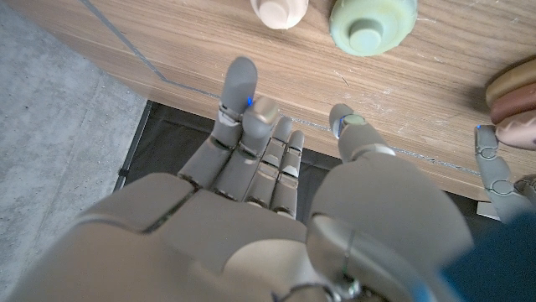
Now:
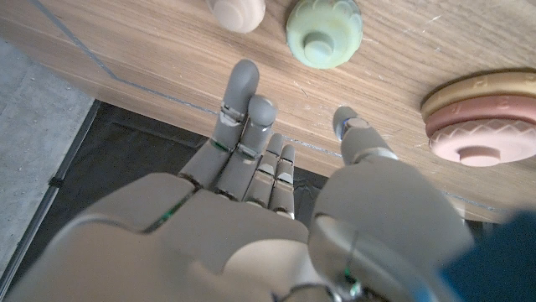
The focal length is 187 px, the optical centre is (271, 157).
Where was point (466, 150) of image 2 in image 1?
out of view
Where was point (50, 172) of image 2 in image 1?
[119, 164]
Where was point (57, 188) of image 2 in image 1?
[124, 177]
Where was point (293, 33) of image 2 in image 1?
[337, 23]
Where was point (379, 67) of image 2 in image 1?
[435, 48]
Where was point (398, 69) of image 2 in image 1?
[459, 47]
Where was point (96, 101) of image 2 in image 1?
[149, 101]
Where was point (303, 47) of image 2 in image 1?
[348, 36]
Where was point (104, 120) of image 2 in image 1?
[155, 118]
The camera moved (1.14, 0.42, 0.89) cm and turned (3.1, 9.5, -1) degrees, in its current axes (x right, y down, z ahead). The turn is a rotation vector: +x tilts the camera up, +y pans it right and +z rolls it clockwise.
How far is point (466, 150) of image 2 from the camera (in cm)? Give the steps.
Match in image 1: out of view, so can't triangulate
Depth by eye ≈ 18.1 cm
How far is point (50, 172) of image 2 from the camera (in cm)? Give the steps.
Match in image 1: (119, 164)
Lens distortion: small
Without the rotation = (119, 164) rotated by (-3.1, -9.5, 1) degrees = (58, 173)
Parallax in x = 58 − 50 = 8 px, too small to triangulate
Depth by eye ≈ 57.2 cm
